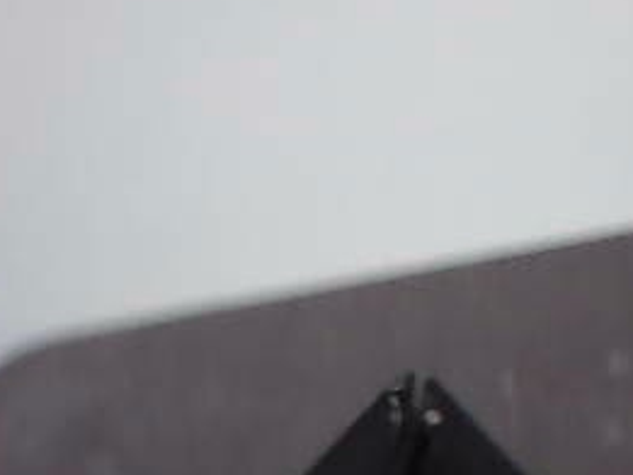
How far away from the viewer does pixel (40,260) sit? around 82.7 cm
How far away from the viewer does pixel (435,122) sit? around 77.0 cm
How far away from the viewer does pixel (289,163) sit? around 78.8 cm
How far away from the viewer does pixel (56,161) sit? around 79.7 cm
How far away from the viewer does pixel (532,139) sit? around 77.0 cm
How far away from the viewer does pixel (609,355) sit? around 62.8 cm
